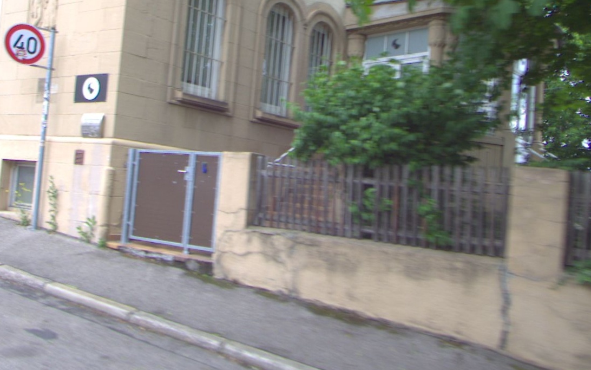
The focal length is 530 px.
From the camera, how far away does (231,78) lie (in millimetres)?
8985

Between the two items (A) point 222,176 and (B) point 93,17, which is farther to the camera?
(B) point 93,17

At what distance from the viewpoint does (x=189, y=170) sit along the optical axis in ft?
27.3

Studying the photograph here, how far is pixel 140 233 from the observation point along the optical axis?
23.9 feet

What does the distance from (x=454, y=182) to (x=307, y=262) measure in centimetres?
177

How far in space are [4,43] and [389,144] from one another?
5.72 m

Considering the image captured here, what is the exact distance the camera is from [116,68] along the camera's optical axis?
7473 mm

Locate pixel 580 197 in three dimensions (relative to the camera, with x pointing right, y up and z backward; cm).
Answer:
(242, -10, -478)

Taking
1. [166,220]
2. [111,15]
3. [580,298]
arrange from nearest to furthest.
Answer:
[580,298] < [166,220] < [111,15]

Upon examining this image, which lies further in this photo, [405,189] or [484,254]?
[405,189]

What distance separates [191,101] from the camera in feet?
27.1

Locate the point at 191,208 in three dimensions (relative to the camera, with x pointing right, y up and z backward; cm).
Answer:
(-136, -29, -688)

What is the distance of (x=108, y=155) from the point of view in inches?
288

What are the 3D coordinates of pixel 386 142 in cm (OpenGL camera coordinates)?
(89, 41, -534)

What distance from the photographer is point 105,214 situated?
7232 millimetres

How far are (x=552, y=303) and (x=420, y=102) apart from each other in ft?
6.57

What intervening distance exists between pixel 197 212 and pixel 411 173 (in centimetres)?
282

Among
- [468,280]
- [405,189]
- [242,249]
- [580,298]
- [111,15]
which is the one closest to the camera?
[580,298]

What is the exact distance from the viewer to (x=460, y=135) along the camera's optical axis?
17.3 ft

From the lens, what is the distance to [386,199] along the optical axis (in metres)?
5.60

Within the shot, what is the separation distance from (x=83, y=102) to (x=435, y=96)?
5.12 metres

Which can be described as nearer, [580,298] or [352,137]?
[580,298]

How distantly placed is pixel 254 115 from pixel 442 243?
196 inches
